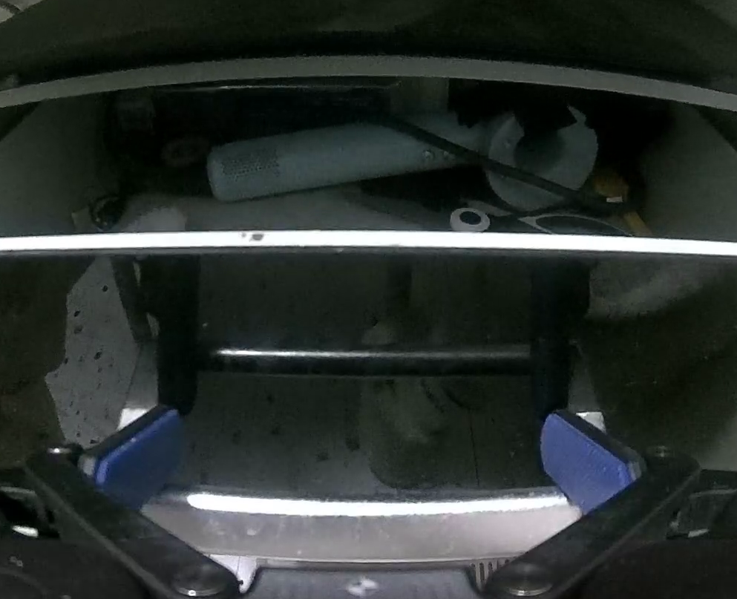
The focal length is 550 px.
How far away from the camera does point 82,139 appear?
0.967ft

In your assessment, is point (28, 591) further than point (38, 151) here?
No

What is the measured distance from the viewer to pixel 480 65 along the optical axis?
18.6cm

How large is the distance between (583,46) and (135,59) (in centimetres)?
17.3

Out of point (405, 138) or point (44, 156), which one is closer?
point (44, 156)

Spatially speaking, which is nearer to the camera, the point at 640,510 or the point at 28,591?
the point at 28,591

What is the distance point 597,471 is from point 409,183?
27.6cm

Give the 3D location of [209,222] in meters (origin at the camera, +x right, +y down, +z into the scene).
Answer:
(-0.097, -0.047, 0.327)

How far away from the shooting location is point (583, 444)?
106 mm

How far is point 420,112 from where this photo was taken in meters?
0.350

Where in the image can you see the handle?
(361, 504)

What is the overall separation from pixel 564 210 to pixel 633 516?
301mm

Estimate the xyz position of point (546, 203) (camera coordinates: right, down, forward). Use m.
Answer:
(0.116, -0.062, 0.343)

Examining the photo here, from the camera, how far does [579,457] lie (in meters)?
0.107

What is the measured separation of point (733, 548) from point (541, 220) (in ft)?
0.979

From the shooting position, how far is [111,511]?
0.069 metres

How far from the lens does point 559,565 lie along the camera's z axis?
0.194 feet

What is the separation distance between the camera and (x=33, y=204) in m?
0.243
